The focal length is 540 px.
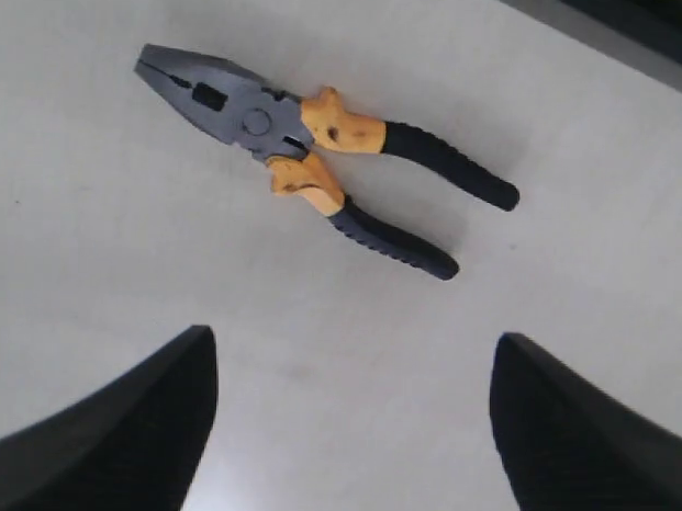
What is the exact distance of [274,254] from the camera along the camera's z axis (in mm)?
233

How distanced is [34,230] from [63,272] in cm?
2.1

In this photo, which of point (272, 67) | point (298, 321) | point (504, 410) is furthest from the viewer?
point (298, 321)

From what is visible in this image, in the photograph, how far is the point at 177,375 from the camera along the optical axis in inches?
3.69

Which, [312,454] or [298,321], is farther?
[312,454]

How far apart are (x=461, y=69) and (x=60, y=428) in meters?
0.175

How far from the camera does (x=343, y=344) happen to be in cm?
26.7

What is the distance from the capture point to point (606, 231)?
0.820 feet

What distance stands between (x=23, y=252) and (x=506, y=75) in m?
0.202

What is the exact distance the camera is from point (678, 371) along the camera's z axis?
12.34 inches

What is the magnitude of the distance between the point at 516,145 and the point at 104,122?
158mm

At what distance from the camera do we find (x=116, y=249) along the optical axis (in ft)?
0.730

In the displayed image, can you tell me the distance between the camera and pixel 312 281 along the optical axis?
0.243m

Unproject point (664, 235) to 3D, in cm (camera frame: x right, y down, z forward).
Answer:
(15.2, -1.0, 25.7)

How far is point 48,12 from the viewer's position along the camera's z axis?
0.172 metres

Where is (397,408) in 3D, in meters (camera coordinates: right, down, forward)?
(0.030, 0.083, 0.298)

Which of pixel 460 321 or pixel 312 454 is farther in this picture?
pixel 312 454

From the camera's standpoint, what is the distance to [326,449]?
0.309 meters

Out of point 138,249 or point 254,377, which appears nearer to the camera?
point 138,249

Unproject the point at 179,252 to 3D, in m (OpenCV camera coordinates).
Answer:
(-0.067, -0.001, 0.227)

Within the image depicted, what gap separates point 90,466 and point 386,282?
0.191 metres

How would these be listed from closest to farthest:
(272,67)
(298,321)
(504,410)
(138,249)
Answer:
(504,410)
(272,67)
(138,249)
(298,321)

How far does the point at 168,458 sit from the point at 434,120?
6.34 inches
